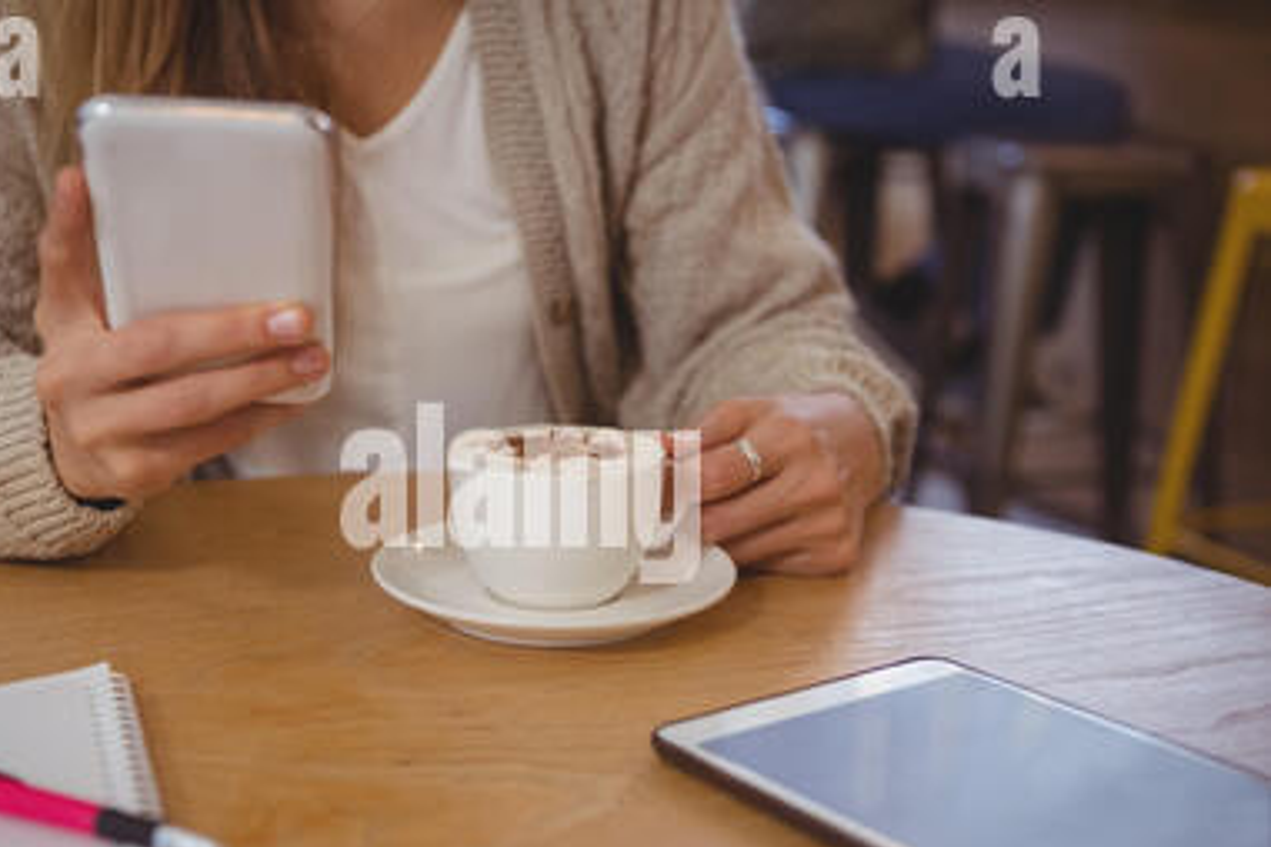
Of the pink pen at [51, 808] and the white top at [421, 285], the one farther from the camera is the white top.
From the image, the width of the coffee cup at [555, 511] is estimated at 8cm.
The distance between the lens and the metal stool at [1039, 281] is 212cm.
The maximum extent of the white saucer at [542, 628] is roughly 14cm.
